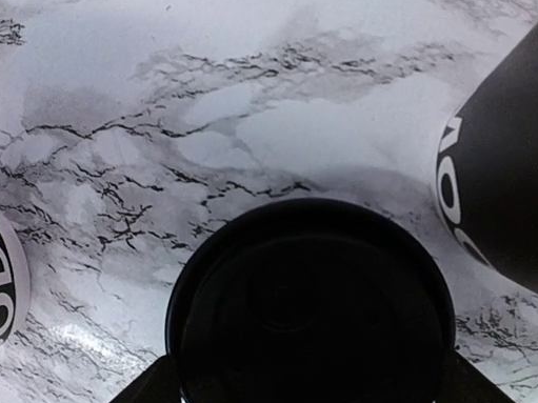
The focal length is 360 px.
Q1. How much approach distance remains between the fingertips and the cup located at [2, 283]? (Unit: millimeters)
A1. 14 mm

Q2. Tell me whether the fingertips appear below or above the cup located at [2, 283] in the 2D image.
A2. below

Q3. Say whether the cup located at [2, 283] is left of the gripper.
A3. yep

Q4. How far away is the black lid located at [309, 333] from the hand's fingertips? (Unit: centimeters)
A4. 1.7 cm

